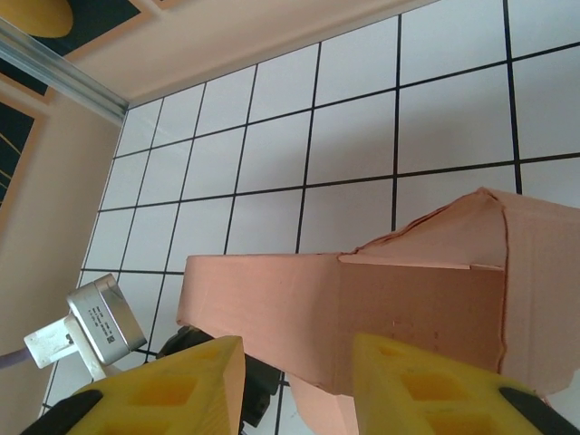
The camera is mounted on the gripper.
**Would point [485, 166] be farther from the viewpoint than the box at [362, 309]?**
yes

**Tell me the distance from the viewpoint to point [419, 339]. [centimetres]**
10.2 cm

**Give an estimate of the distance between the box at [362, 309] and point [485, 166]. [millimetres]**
253 mm

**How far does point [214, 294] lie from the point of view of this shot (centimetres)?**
17.8 cm

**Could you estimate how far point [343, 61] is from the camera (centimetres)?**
42.0 cm

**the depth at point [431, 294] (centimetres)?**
10.6 cm

